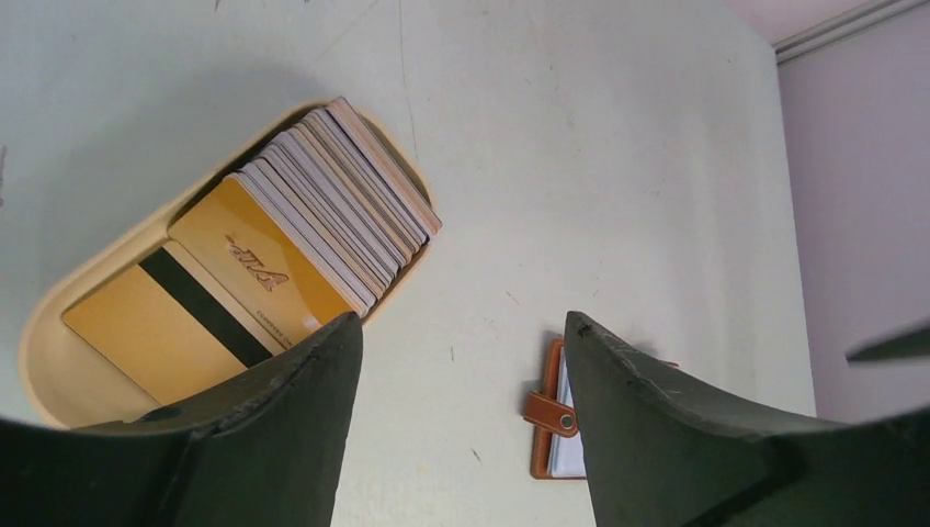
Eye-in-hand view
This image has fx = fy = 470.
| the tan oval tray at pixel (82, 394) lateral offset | left 16.2 cm |
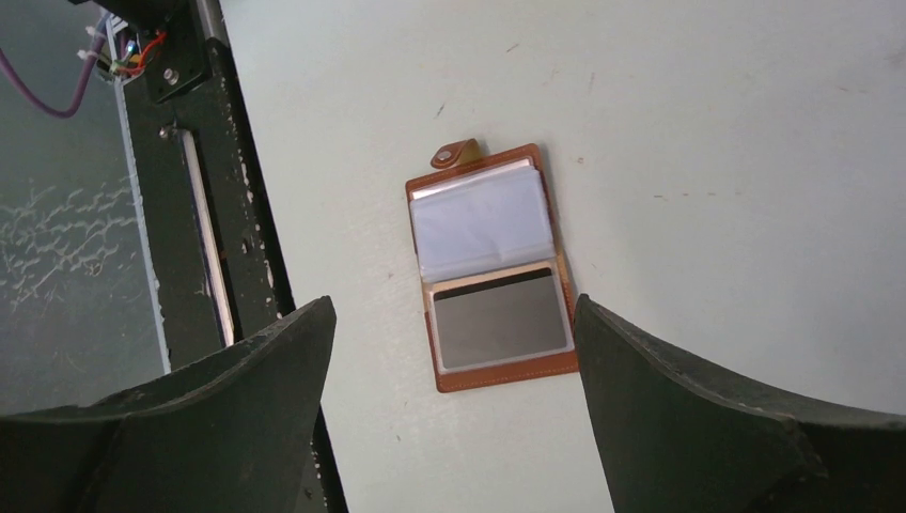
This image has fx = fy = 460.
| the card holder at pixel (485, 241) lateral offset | right 2.2 cm |
